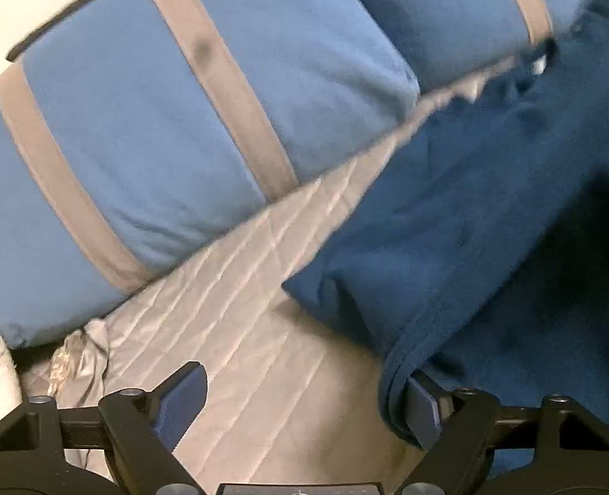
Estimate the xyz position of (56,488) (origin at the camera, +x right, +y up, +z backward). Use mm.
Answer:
(-42, -40, -52)

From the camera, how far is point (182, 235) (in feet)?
1.397

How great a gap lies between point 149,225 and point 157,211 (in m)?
0.017

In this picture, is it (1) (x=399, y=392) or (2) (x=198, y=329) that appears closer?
(1) (x=399, y=392)

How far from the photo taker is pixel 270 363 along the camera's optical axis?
0.283 metres

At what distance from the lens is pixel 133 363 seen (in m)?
0.367

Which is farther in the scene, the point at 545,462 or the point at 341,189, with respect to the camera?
the point at 341,189

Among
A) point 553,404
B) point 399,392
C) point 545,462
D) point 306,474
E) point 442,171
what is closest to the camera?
point 545,462

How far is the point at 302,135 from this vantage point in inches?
16.27

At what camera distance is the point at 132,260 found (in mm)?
417

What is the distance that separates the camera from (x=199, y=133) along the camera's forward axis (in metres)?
0.390

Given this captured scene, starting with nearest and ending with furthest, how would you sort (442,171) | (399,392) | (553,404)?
(553,404) → (399,392) → (442,171)

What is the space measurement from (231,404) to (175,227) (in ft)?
0.699

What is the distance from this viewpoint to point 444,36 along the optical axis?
404 mm

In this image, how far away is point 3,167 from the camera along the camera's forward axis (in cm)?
35.8

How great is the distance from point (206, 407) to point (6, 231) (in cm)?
29.8

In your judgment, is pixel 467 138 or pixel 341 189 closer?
pixel 467 138

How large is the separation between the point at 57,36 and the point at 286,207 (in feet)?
1.079

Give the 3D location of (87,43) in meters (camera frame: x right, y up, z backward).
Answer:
(-0.227, 0.221, -0.358)

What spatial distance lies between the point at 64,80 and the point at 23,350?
0.351m

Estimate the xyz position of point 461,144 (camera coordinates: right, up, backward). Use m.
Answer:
(0.127, 0.085, -0.315)

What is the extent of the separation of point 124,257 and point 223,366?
0.184 m

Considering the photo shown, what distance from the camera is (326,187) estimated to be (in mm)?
430
